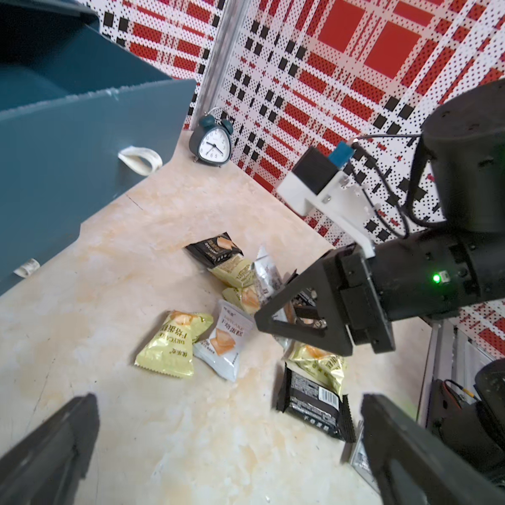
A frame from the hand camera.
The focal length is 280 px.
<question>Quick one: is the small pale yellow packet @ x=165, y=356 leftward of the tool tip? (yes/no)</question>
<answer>Yes.</answer>
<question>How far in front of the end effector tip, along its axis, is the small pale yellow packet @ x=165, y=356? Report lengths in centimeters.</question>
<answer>Roughly 13.8 centimeters.</answer>
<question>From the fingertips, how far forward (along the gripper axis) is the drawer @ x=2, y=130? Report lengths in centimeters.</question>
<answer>Roughly 3.3 centimeters.</answer>
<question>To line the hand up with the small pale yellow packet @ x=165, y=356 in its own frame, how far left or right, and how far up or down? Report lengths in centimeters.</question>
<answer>Left 5.9 centimeters / down 12.1 centimeters.</answer>
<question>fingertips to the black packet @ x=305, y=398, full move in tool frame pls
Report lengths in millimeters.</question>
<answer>Right 85 millimeters / down 186 millimeters / forward 144 millimeters.</answer>
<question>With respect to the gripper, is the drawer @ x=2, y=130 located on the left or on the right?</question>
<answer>Left.</answer>
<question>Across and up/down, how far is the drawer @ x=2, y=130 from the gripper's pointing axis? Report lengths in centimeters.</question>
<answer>Left 7.1 centimeters / up 7.9 centimeters.</answer>
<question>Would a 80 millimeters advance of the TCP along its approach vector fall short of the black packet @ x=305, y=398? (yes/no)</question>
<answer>Yes.</answer>
